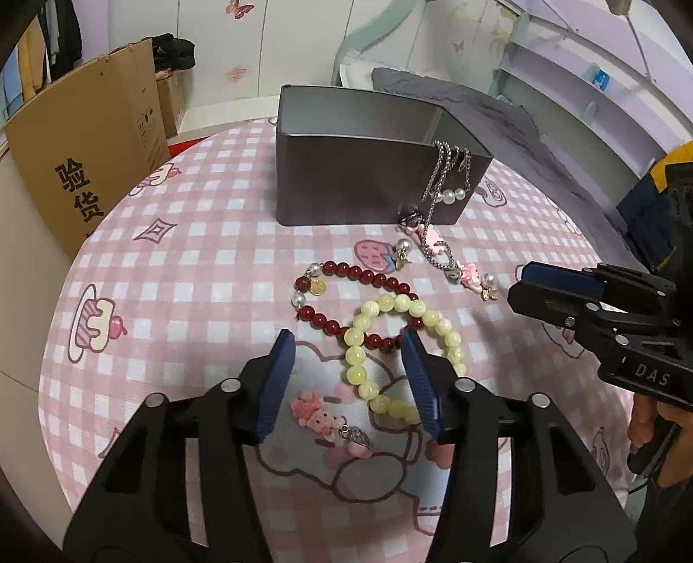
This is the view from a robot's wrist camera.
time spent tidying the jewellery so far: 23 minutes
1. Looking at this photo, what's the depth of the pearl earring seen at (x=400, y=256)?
170 mm
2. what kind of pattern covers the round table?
it has a pink and white checked pattern with little cartoon drawings on it.
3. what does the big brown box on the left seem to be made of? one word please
cardboard
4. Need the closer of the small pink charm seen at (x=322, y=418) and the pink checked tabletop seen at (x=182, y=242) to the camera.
the small pink charm
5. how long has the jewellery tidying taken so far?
it's taken 23 minutes so far.
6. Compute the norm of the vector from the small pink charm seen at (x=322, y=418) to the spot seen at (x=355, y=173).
131 mm
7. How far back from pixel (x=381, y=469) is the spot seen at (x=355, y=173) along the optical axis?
53 mm
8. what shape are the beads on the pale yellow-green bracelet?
the beads are round, like little balls.
